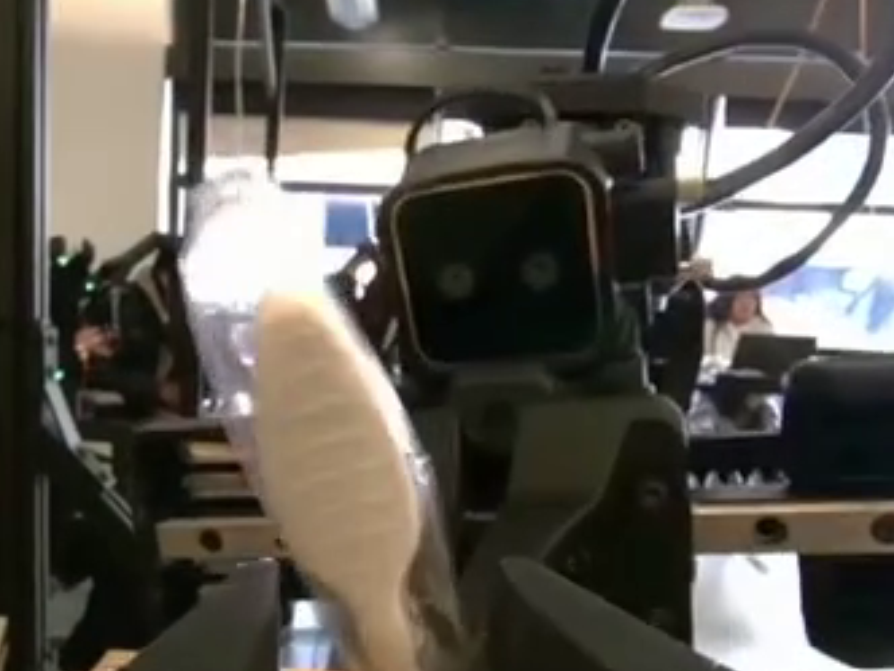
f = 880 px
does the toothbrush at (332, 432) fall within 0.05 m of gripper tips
Yes.
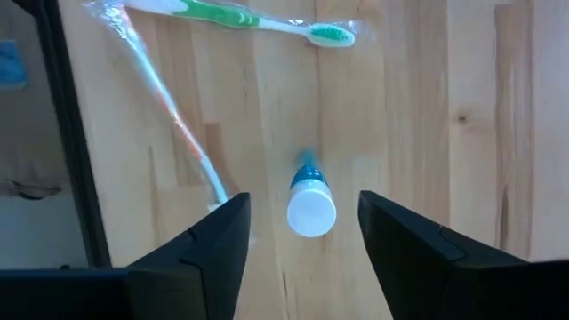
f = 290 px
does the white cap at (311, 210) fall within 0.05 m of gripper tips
Yes.
